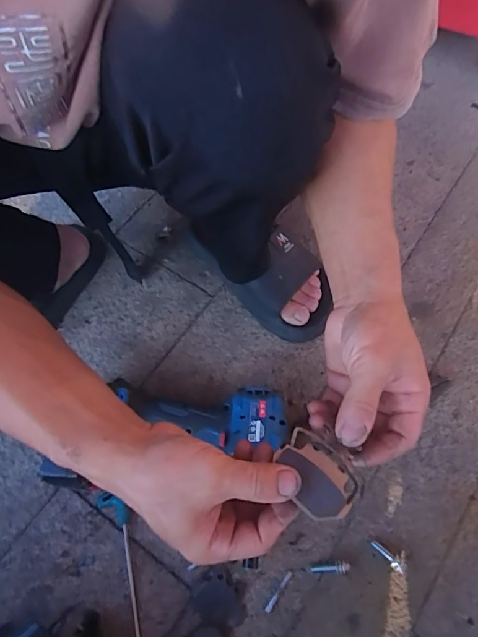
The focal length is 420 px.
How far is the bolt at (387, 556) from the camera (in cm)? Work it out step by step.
Opposite edges: (372, 539), (403, 573)
True span ≈ 4.9 cm
Span in pixels = √((403 − 372)² + (573 − 539)²) = 46 px
Distance = focal length × true span / span in pixels = 420 × 4.9 / 46 = 44.7 cm
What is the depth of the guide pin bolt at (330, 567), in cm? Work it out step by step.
Opposite edges: (309, 567), (350, 567)
True span ≈ 4.2 cm
Span in pixels = 350 − 309 = 41 px
Distance = focal length × true span / span in pixels = 420 × 4.2 / 41 = 43.0 cm
